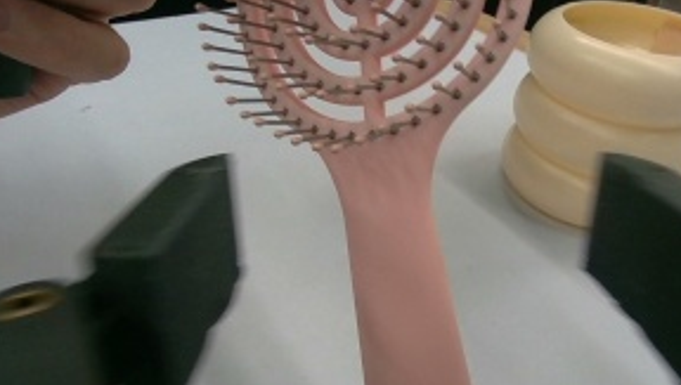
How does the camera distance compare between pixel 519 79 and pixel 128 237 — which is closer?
pixel 128 237

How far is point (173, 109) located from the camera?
0.369m

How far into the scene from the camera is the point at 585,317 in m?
0.225

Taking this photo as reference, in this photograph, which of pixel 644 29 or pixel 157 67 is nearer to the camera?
pixel 644 29

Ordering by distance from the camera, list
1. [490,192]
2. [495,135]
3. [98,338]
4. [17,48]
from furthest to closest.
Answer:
[495,135] > [490,192] > [17,48] > [98,338]

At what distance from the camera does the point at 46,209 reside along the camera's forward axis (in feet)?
0.914

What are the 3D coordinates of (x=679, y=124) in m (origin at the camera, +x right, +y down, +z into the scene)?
(0.158, -0.032, 0.227)

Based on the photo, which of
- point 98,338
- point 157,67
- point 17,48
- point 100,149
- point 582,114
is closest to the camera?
point 98,338

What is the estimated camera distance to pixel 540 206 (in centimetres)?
27.8

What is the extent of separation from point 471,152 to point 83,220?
0.758ft

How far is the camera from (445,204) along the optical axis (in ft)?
0.949

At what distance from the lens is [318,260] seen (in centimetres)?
25.2

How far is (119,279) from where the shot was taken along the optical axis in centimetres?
7.2

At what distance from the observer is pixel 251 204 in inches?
11.25

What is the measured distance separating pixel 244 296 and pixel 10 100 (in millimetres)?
116

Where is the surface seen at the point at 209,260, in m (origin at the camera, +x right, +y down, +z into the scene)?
(-0.022, 0.012, 0.089)

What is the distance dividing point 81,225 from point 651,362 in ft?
0.903

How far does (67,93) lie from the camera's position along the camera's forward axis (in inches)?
15.06

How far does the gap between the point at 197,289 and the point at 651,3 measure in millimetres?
1617

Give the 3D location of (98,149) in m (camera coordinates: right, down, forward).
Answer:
(-0.147, -0.026, 0.324)

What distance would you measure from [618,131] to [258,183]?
192 millimetres

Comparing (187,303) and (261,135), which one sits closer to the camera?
(187,303)

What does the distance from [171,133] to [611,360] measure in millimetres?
283
